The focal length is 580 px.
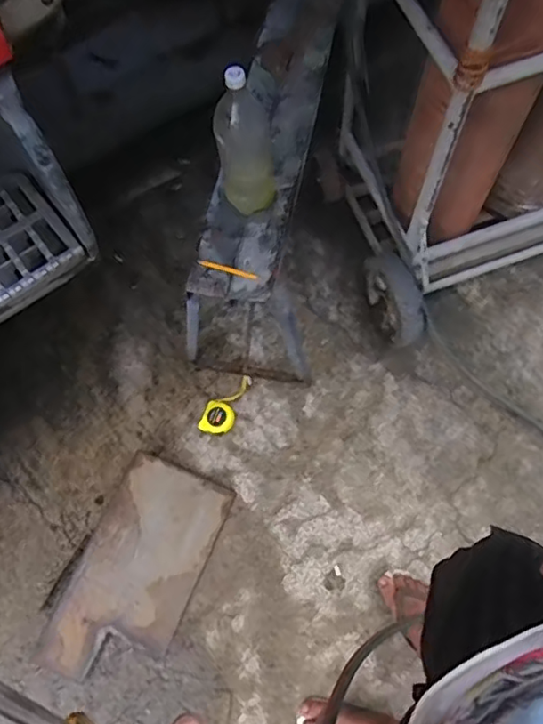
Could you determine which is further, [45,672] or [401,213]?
[401,213]

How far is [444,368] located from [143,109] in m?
1.065

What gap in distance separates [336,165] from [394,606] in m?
1.095

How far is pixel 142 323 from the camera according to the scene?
1.528 meters

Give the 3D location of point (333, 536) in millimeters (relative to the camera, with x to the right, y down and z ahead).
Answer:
(141, 400, 1323)

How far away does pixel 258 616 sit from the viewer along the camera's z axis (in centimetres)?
126.8

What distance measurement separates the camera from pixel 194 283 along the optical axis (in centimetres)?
106.9

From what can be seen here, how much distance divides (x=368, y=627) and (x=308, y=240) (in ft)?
3.165

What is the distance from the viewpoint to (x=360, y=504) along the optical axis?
1.343 metres

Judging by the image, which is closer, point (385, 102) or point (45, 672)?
point (45, 672)

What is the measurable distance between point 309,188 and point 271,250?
0.535 meters

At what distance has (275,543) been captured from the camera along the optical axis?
4.358ft

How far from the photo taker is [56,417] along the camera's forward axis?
4.687ft

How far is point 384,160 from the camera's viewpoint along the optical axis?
151.3 centimetres

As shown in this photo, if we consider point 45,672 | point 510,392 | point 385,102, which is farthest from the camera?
point 385,102

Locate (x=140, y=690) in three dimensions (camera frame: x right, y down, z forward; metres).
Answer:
(-0.280, 0.701, 1.233)

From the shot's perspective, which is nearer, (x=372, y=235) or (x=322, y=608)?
(x=322, y=608)

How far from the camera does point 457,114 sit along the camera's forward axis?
3.024 feet

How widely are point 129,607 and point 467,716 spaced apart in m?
1.051

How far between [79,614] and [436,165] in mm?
1150

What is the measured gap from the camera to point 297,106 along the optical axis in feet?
3.903

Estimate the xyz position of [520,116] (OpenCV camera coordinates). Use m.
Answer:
(0.460, -0.455, 1.070)

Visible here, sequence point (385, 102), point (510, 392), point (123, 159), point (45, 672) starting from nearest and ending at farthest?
point (45, 672) → point (510, 392) → point (123, 159) → point (385, 102)
